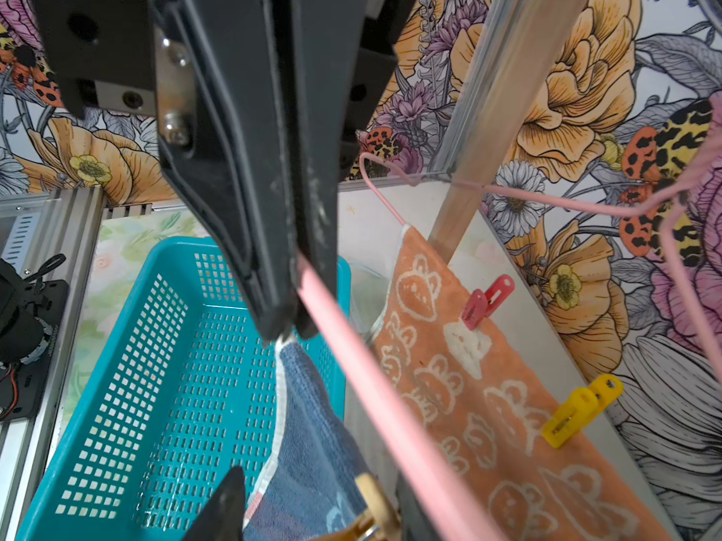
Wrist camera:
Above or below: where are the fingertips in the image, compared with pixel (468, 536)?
The fingertips appear above pixel (468, 536) in the image.

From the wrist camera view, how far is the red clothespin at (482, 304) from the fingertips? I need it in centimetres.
Something like 18.5 centimetres.

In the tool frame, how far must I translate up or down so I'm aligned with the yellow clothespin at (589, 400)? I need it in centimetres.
It's 4.7 centimetres down in the gripper's frame.

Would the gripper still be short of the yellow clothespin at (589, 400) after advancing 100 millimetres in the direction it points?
no

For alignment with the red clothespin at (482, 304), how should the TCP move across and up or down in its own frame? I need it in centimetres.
Shift 11.1 centimetres right and 2.9 centimetres down.

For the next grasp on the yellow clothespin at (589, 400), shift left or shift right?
That's right.

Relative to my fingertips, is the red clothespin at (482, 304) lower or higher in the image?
In the image, the red clothespin at (482, 304) appears higher than the fingertips.

